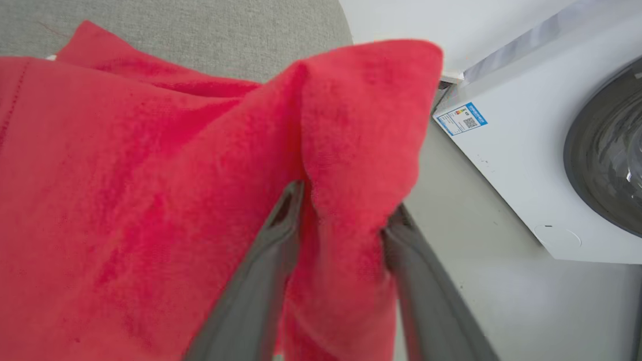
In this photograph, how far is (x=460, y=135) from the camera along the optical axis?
0.698 meters

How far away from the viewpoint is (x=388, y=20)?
0.509 meters

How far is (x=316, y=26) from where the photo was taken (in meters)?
0.245

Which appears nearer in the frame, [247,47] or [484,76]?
[247,47]

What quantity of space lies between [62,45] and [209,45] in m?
0.079

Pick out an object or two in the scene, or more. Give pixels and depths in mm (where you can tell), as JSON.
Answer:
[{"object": "white washing machine", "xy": [544, 139], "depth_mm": 552}, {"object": "grey cushion", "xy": [198, 7], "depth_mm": 195}, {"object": "garment", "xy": [140, 198]}]

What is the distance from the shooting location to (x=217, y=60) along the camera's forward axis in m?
0.192

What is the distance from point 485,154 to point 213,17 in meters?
0.695

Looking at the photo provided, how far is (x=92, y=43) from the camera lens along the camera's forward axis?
0.497 feet

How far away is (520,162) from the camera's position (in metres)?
0.634

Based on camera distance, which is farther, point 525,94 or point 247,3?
point 525,94

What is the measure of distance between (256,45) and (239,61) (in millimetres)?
21

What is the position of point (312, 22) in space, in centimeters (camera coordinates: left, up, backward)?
(0.8, 13.9, -24.3)

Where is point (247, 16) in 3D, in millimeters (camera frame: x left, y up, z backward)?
(56, 125, -212)

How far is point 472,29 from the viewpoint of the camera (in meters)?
0.534

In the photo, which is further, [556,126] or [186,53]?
[556,126]

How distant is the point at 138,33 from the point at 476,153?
73.3cm

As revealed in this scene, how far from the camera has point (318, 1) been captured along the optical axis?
255 millimetres
